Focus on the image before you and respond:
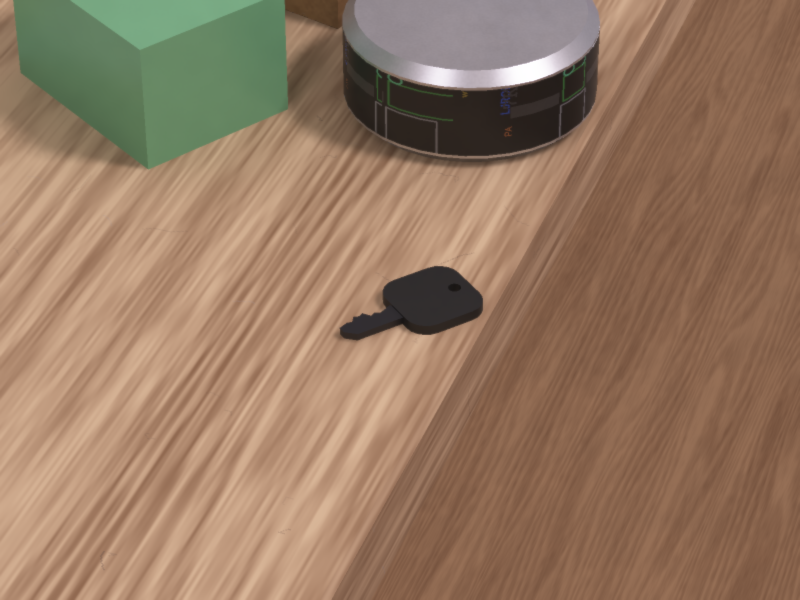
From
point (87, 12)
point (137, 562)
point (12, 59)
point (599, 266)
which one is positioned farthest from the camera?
point (599, 266)

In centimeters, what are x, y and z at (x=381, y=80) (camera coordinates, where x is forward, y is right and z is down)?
(86.7, -0.6, -7.1)

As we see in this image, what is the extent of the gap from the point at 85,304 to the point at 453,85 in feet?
0.45

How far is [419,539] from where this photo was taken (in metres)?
2.06

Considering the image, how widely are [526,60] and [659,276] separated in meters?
1.49

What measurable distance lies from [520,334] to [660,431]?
16.7 centimetres

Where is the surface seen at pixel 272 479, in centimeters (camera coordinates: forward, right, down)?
(75.1, -3.6, 5.0)

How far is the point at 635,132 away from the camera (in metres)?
2.51

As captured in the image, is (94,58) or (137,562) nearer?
(137,562)

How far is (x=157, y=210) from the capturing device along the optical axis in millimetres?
855

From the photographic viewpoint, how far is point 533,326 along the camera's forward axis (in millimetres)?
2276

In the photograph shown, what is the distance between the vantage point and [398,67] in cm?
86.2

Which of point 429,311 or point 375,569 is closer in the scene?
point 375,569

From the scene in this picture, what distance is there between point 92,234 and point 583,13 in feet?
0.58

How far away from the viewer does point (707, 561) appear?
2.04 meters

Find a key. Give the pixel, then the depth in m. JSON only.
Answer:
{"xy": [421, 304], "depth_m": 0.810}

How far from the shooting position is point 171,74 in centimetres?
86.0

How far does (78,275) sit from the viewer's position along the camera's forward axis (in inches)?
32.58
